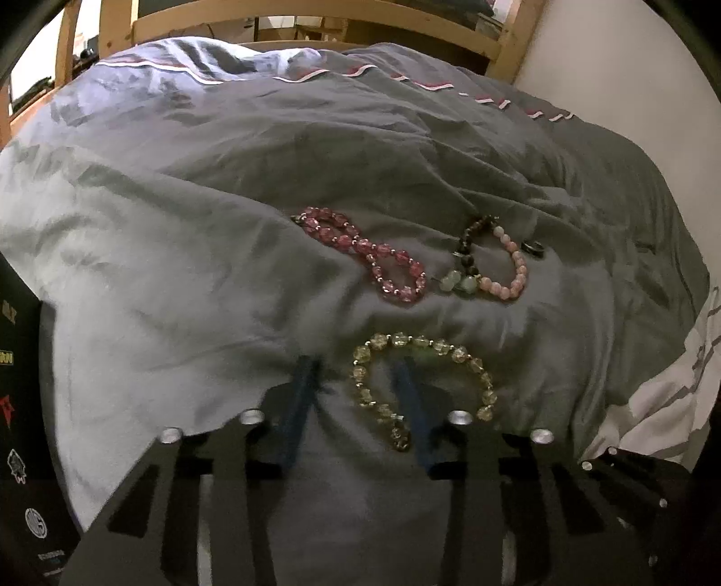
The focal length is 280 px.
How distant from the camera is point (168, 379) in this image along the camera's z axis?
0.307ft

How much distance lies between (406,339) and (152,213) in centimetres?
15.7

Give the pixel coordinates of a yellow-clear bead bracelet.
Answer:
[468,357]

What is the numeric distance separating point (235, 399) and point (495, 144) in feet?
1.117

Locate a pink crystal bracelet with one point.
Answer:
(360, 252)

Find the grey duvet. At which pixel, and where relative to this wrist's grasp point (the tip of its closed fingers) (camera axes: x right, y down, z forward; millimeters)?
(225,180), offset (-80, -107, 13)

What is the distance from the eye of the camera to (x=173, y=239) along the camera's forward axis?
12.2 cm

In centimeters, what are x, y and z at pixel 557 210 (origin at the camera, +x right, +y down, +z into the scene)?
(18.8, -8.4, 20.3)

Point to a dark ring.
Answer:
(533, 250)

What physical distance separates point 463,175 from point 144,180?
0.221m

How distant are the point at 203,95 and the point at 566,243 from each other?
421 millimetres

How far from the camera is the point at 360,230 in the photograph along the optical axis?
157 millimetres

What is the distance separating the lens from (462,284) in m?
0.150

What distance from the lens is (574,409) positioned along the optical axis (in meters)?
0.115

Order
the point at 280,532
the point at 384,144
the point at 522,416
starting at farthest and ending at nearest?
1. the point at 384,144
2. the point at 522,416
3. the point at 280,532

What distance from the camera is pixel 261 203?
13.6 cm

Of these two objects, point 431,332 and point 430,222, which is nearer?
point 431,332

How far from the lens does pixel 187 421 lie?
0.285 ft

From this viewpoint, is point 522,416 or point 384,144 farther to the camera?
point 384,144

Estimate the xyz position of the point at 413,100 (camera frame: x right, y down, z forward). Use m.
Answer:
(0.062, -0.222, 0.247)

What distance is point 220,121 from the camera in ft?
0.554
